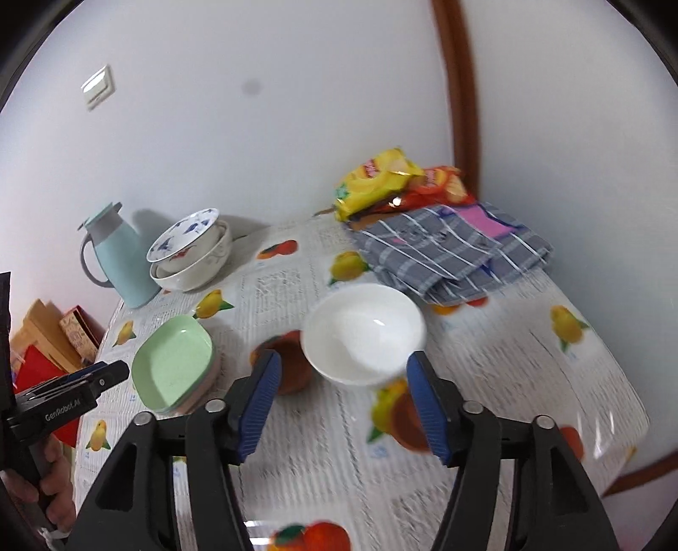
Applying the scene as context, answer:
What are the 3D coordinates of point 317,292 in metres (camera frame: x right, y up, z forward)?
(-0.041, -0.005, 0.394)

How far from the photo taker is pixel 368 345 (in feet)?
1.006

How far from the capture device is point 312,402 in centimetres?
26.8

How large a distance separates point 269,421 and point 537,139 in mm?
632

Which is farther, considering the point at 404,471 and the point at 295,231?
the point at 295,231

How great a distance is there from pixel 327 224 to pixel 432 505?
0.513 metres

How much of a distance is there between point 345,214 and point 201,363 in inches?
14.29

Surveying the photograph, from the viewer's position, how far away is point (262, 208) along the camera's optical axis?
573 millimetres

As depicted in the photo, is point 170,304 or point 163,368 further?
point 170,304

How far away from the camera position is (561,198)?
13.40 inches

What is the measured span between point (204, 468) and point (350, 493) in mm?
206

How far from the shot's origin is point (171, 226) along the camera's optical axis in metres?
0.494

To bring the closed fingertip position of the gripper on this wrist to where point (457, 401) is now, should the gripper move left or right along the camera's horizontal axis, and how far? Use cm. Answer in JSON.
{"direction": "right", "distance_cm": 3.7}

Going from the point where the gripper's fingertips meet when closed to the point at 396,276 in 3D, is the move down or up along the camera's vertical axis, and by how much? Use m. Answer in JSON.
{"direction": "up", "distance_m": 0.052}

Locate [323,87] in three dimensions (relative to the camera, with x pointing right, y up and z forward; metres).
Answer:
(-0.043, 0.427, 0.431)

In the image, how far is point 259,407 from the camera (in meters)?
0.084

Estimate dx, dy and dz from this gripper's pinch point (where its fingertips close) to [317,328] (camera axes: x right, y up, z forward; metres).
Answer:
(-0.031, -0.006, 0.151)

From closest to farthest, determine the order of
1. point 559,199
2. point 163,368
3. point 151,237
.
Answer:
point 163,368
point 559,199
point 151,237

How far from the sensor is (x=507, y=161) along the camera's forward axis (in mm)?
452

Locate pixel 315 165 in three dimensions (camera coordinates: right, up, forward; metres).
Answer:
(-0.065, 0.278, 0.542)

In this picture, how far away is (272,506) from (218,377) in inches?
7.33

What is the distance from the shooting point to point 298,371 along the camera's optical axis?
0.277m

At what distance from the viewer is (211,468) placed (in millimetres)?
48

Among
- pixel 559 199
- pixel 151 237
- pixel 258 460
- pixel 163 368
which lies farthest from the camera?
pixel 151 237

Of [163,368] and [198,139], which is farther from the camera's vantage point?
[198,139]

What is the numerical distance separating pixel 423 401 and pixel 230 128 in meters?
0.584

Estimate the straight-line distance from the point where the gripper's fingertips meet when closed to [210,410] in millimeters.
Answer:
74
